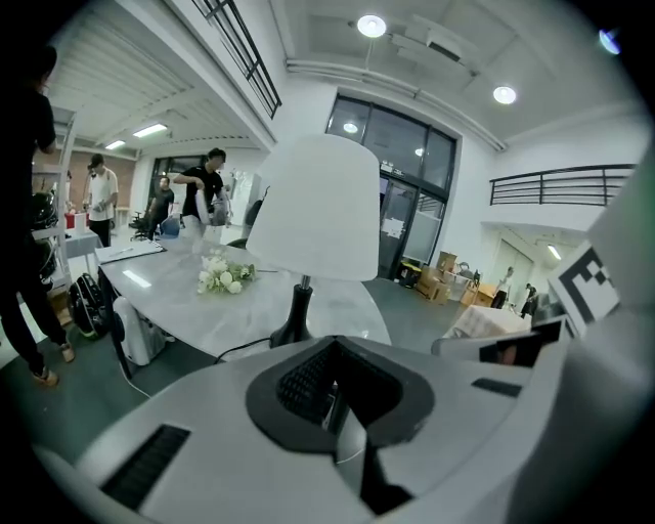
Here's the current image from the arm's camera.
- From where this photo was taken, how far away is the lamp @ column 316, row 210?
- 0.16 m.
- Ranking the surface at column 254, row 339 and the surface at column 258, row 164 by distance from the camera, which comes out farther?
- The surface at column 258, row 164.
- Depth reading at the surface at column 230, row 340?
- 0.25 m.
- Give the depth of the surface at column 233, row 163 relative to the camera.
- 2.84 m.
- Is the gap between the camera and the surface at column 454, row 280 smaller than 2 m? Return a boolean.
- False
- Of the surface at column 235, row 238 and the surface at column 450, row 176, which lies nearer to the camera?
- The surface at column 235, row 238.
- Measure the straight-line distance from the surface at column 454, row 280 to the lamp @ column 316, row 210.
- 4.26 m.
- What distance is there between the surface at column 450, row 176 and the surface at column 258, row 164?
- 4.86 m.
